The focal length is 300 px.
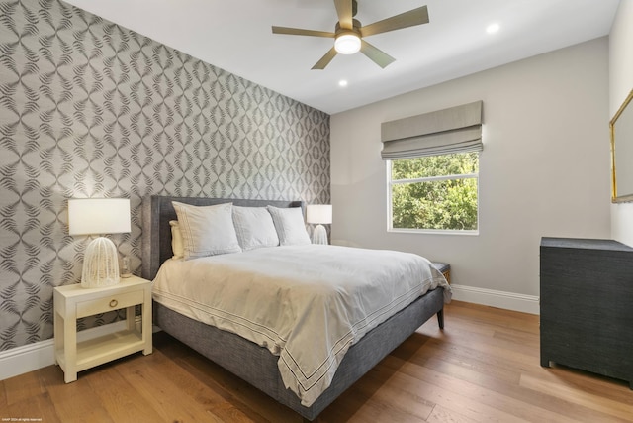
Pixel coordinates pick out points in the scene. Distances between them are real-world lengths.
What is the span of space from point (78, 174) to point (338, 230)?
3378 mm

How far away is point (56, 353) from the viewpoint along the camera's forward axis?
219 centimetres

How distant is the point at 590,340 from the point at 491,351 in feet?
2.06

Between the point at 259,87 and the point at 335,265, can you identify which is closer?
the point at 335,265

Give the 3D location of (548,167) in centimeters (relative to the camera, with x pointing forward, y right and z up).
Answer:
(304, 237, 45)

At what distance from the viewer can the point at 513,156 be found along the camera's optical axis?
323cm

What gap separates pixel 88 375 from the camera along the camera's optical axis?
6.65 ft

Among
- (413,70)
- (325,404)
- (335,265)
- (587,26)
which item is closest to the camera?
(325,404)

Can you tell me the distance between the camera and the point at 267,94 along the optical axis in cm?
393

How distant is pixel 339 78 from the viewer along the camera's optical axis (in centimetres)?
358

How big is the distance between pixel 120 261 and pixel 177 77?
1.85 m

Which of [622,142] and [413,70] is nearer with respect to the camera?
[622,142]

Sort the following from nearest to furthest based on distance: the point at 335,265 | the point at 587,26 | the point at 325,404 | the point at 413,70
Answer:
the point at 325,404 → the point at 335,265 → the point at 587,26 → the point at 413,70

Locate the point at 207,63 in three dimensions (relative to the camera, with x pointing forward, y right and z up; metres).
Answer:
(3.24, -1.20, 1.61)

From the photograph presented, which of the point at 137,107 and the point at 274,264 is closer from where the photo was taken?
the point at 274,264

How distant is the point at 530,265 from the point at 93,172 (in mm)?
4258

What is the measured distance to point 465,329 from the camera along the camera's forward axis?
276cm

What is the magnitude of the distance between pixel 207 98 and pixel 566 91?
12.1 feet

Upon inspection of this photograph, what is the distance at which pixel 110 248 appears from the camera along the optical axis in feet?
7.30

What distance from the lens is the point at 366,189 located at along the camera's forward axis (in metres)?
4.48

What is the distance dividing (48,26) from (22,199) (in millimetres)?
1312

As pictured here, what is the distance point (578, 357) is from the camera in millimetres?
1990

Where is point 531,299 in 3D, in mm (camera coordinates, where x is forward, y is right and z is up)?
(3127, 2269, -929)
